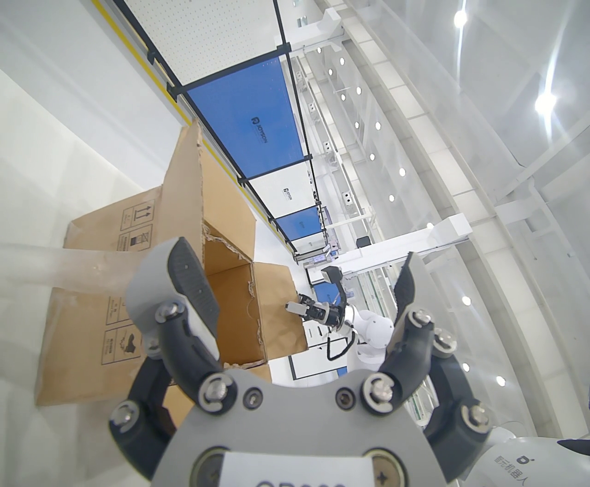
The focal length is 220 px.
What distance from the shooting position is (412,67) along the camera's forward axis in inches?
185.68

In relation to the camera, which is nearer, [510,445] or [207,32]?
[510,445]

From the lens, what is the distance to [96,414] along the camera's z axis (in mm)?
256

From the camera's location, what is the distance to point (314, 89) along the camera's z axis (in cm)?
689.3

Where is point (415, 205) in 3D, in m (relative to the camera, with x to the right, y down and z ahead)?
(2.870, -0.946, 5.434)

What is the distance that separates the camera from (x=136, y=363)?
206mm

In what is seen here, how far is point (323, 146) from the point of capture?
656.3 cm

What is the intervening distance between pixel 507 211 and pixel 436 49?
3.443 metres

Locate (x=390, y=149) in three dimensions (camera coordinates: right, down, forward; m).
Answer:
(2.376, -2.468, 5.722)

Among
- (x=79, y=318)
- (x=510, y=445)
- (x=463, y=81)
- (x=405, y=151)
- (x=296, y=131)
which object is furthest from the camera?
(x=405, y=151)

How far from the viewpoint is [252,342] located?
0.447 m

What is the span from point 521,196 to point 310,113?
18.535 ft

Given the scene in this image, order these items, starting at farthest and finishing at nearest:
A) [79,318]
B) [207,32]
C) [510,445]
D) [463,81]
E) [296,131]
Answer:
1. [463,81]
2. [296,131]
3. [207,32]
4. [510,445]
5. [79,318]

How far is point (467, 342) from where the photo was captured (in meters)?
4.838

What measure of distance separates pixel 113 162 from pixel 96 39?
2.684ft

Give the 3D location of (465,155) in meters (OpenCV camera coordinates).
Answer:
(3.350, -1.775, 4.289)

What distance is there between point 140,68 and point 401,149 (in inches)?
216.05

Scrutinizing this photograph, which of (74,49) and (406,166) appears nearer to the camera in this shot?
(74,49)

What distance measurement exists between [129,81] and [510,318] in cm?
633.7

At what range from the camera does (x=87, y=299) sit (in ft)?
0.827

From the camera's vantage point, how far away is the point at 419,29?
4.175m

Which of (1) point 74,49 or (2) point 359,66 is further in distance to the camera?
(2) point 359,66

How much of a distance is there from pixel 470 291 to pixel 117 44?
20.811ft
